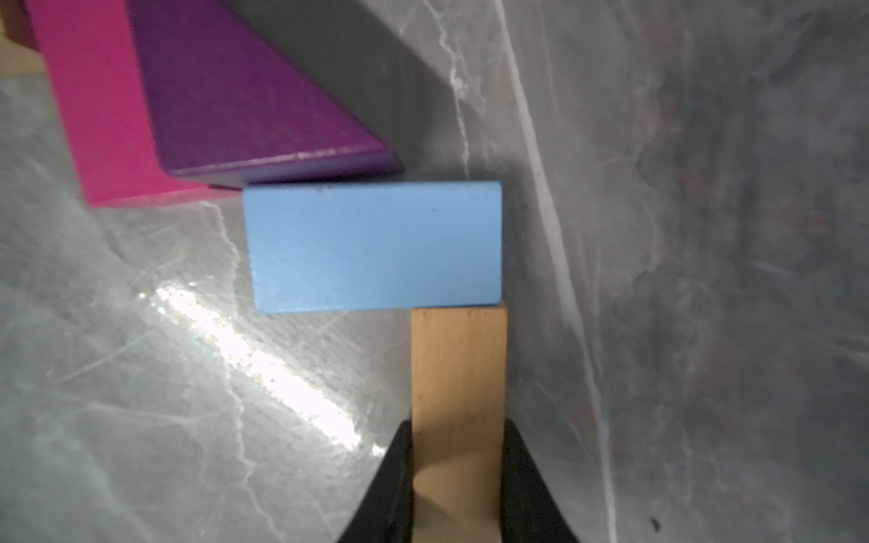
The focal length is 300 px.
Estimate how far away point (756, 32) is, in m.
0.09
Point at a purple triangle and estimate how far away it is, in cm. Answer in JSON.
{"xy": [245, 123], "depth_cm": 5.7}
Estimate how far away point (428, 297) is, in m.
0.08
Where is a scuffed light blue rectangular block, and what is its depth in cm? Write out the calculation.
Position in the image: (348, 245)
Endpoints: (249, 250), (501, 240)
Apparent span = √((501 − 249)² + (250 − 240)²) = 252 px
Real span ≈ 6.0 cm
Depth = focal length × real span / apparent span = 300 × 6.0 / 252 = 7.1 cm
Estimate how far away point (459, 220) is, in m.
0.07
